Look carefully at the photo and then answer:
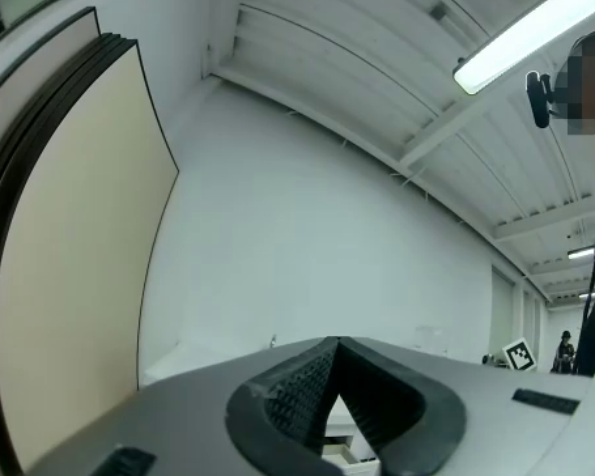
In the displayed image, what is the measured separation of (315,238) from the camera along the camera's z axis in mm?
1467

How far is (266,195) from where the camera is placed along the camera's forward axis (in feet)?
4.771

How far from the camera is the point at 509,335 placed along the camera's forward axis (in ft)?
6.937

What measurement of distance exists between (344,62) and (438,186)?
5.151 ft

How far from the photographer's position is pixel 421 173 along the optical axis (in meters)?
1.762

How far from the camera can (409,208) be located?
185.3 cm

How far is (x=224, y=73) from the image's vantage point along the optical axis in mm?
1477

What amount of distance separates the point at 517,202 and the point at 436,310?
1.744m

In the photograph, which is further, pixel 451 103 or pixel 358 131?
pixel 358 131

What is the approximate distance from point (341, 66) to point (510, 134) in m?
1.580

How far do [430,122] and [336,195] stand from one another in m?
1.092

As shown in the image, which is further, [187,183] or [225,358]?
[187,183]

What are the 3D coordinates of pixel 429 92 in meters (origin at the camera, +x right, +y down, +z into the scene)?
(0.985, -1.183, 1.137)

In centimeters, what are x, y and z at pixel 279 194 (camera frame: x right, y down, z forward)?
(-14.1, -32.7, 148.6)

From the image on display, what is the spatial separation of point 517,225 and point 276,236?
308.4 cm

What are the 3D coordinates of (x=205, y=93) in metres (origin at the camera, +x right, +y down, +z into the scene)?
(-0.847, -1.243, 1.496)

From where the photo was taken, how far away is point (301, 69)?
143.5 cm

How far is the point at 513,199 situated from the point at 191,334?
11.066 ft

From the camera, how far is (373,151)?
169.2 centimetres

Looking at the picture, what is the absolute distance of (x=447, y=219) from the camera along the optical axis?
79.74 inches

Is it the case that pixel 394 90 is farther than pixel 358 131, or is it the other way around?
pixel 358 131
